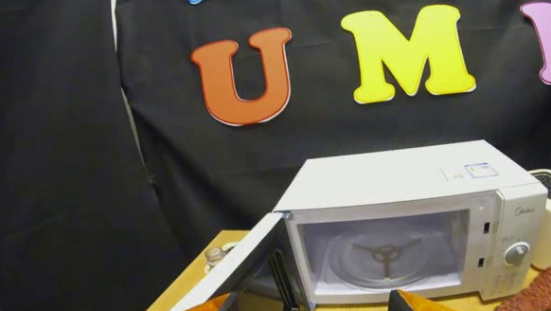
Which is closer to the camera if you compare the surface at (62, 180) and the surface at (212, 279)? Answer: the surface at (212, 279)
Which sits in front relative to the camera, the surface at (362, 238) or the surface at (141, 289)? Answer: the surface at (362, 238)
Give me the direct distance from the surface at (362, 238) to the surface at (334, 259). Don't use digits. Answer: three inches
Looking at this photo, what's the depth of the surface at (365, 21)? Don't use digits. Answer: twenty-nine inches
If I'm looking through this camera, how far away is the surface at (334, 259)? Don't use digits. Answer: twenty-two inches
Does the surface at (369, 77) sit beyond the 20 inches mark from the camera? (yes/no) Answer: yes
what's the real distance the surface at (369, 77) to the surface at (365, 21)
Don't use digits. Answer: seven inches
